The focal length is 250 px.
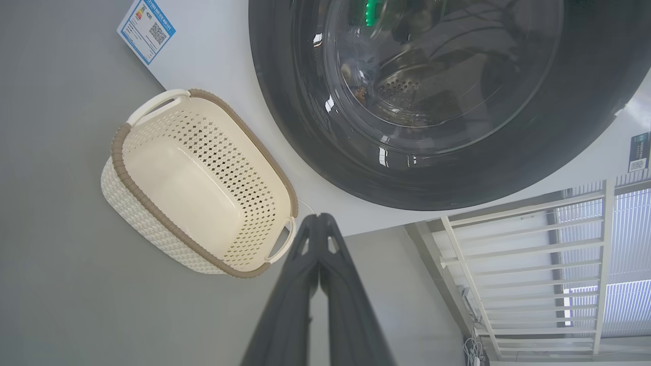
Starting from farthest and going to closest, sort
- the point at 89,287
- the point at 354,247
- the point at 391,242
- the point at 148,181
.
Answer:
the point at 391,242 > the point at 354,247 > the point at 148,181 > the point at 89,287

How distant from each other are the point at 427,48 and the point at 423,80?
0.041m

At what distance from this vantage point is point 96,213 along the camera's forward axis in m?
0.338

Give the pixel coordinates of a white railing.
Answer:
(509, 264)

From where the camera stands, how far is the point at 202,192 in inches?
19.06

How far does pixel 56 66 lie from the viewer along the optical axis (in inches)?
13.42

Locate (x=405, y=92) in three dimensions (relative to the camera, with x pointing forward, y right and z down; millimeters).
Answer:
(364, 119, -123)

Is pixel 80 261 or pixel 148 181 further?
pixel 148 181

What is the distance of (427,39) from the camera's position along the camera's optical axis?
1.048 ft

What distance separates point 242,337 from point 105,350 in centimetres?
22.0

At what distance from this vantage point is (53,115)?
0.326m

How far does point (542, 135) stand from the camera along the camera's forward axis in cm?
30.9

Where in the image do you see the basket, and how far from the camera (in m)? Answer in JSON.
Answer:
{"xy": [152, 223], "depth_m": 0.298}

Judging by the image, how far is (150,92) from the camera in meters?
0.451

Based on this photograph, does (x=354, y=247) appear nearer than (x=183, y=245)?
No

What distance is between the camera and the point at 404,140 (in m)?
0.392

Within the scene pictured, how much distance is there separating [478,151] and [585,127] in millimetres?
118

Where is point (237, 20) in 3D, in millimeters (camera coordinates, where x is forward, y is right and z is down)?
(344, -122, -220)

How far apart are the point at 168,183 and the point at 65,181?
0.445ft
